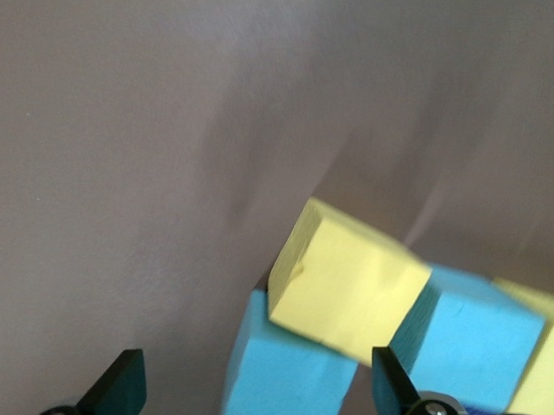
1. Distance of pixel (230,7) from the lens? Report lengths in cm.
22.0
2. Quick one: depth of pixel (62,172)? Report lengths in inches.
9.3
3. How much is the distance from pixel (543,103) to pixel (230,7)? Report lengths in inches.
7.9
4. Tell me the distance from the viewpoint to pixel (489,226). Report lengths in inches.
9.9
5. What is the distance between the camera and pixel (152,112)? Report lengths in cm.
23.0
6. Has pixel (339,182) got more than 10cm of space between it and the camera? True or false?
True
